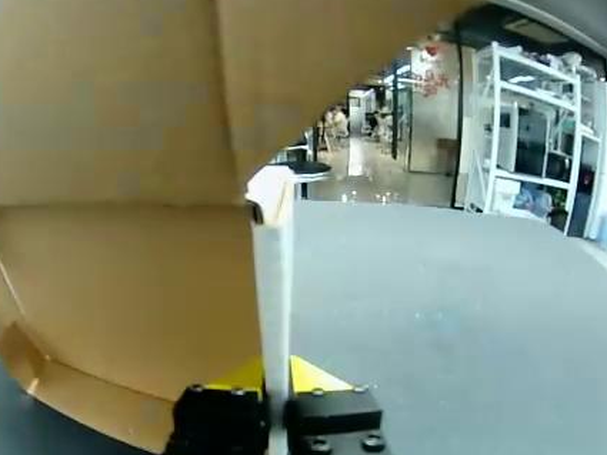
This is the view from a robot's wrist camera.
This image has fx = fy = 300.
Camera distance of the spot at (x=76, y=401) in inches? 5.0 in
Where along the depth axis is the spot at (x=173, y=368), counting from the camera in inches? 4.9 in
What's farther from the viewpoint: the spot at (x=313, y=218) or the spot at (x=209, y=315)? the spot at (x=313, y=218)
